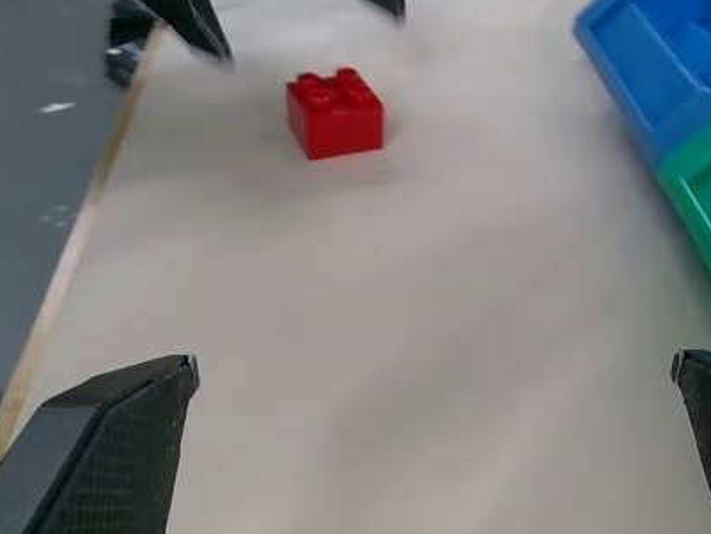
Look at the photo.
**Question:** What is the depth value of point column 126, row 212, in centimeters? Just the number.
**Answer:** 26.7

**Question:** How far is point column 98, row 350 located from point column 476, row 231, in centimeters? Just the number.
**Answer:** 13.1

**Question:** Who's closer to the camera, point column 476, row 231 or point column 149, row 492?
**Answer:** point column 149, row 492

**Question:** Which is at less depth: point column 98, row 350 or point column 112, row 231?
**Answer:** point column 98, row 350

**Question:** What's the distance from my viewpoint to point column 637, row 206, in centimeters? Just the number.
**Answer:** 26.0

